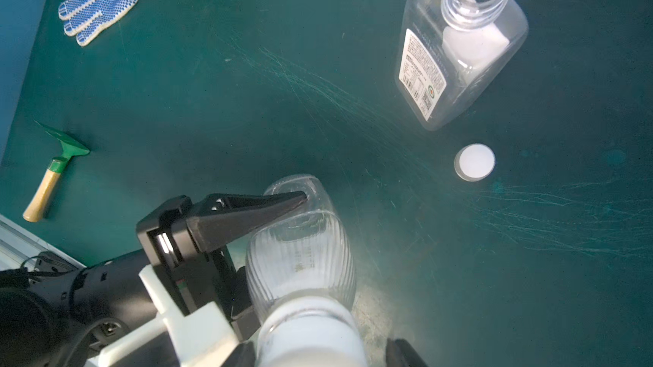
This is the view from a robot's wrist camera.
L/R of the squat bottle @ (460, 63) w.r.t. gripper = Right
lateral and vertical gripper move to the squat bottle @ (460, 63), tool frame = Right: 10.0 cm, up: 9.5 cm
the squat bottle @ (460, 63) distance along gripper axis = 15.4 cm
